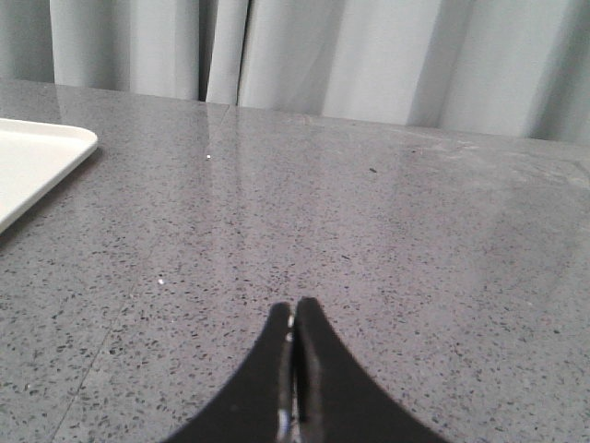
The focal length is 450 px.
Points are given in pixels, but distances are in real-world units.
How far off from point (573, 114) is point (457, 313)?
536mm

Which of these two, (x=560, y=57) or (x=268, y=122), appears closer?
(x=268, y=122)

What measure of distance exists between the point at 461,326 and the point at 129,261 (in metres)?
0.193

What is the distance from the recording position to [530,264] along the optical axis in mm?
323

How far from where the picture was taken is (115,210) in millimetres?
320

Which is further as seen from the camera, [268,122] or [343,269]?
[268,122]

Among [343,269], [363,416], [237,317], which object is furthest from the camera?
[343,269]

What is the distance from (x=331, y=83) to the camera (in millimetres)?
641

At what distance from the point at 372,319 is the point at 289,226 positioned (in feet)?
0.351

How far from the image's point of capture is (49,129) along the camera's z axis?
16.26 inches

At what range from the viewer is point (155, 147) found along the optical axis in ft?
1.448

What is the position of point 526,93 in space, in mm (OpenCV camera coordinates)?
(318, -159, 621)

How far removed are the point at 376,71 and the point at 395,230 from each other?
13.36 inches

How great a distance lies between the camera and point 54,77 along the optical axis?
0.608m

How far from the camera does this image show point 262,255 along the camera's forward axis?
29.1 cm

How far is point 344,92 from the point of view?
2.104 feet

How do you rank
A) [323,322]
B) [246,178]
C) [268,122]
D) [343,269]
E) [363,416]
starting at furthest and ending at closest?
[268,122] → [246,178] → [343,269] → [323,322] → [363,416]

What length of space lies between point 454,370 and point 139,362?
0.148 metres

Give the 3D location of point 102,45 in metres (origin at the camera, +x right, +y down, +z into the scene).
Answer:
(-0.250, -0.218, 0.606)

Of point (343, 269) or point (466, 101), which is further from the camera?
point (466, 101)

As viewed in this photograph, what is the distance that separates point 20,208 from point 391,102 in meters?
0.479

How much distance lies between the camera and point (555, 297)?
289 millimetres

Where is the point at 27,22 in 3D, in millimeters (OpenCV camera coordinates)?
(-346, -245, 597)
